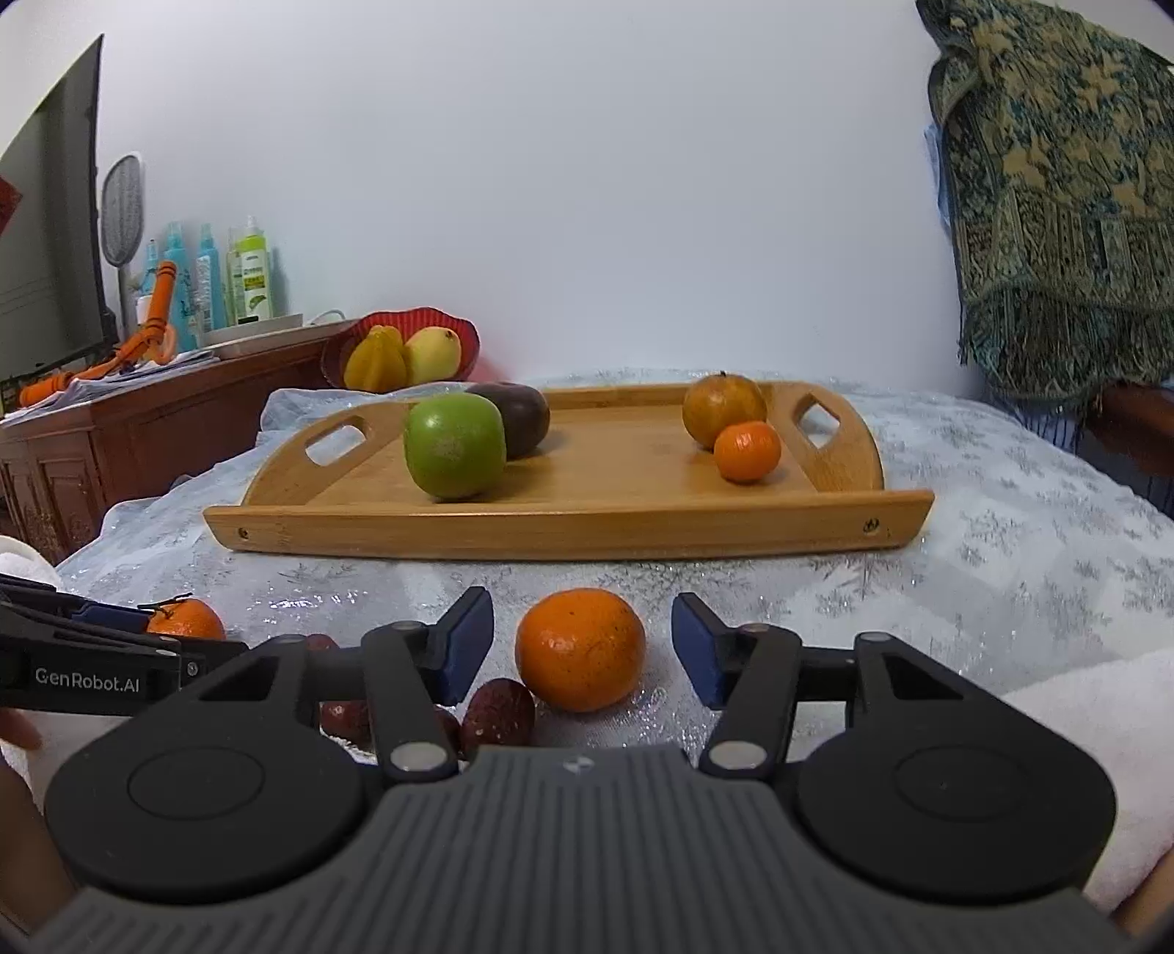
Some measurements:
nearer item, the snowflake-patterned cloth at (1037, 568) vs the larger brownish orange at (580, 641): the larger brownish orange
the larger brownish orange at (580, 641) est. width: 3.8 cm
